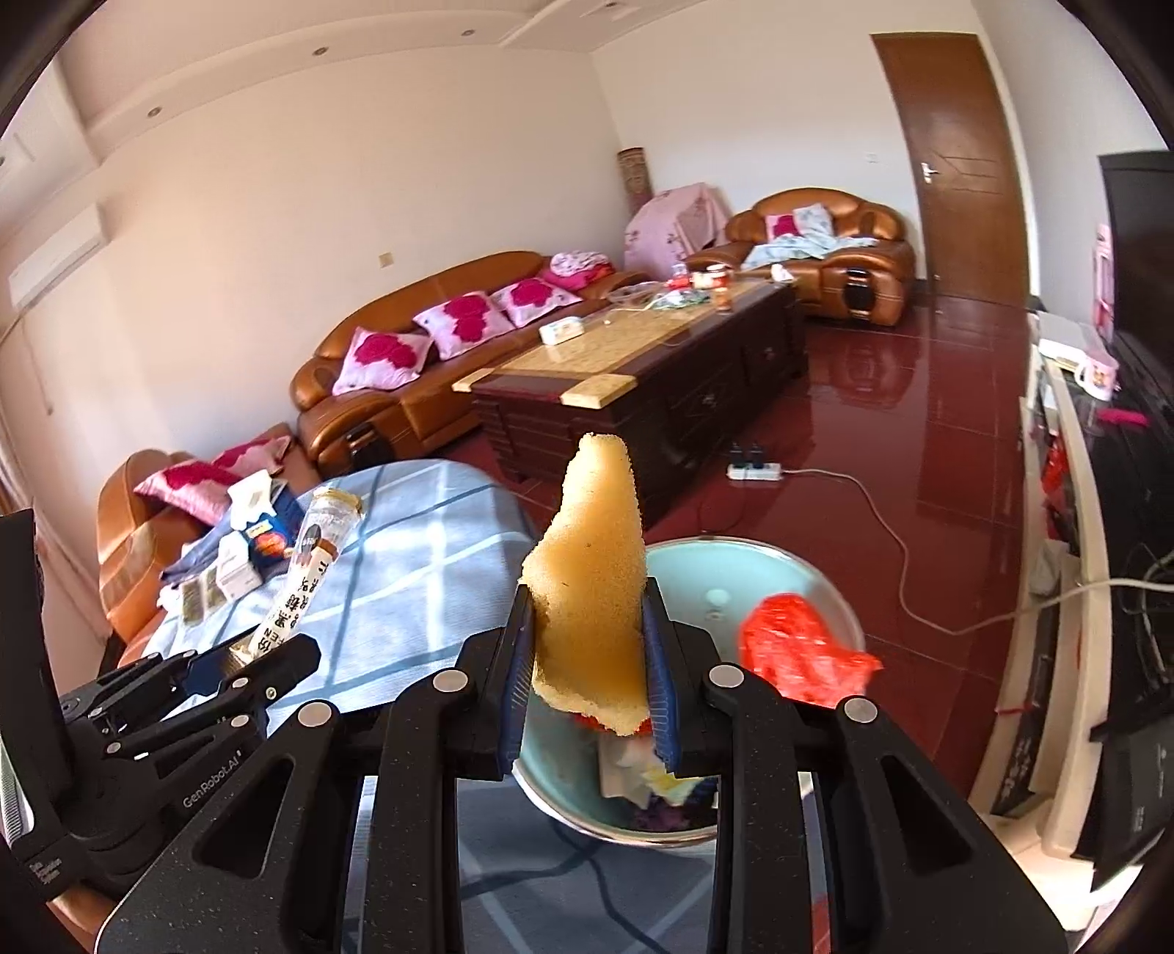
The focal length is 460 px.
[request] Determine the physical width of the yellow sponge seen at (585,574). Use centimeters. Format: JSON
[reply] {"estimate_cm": 3.1}
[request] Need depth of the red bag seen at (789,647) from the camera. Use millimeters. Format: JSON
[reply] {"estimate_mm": 221}
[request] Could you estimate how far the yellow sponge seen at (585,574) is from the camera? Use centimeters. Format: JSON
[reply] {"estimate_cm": 11.6}
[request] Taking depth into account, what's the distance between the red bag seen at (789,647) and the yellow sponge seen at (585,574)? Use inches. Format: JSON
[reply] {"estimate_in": 6.7}
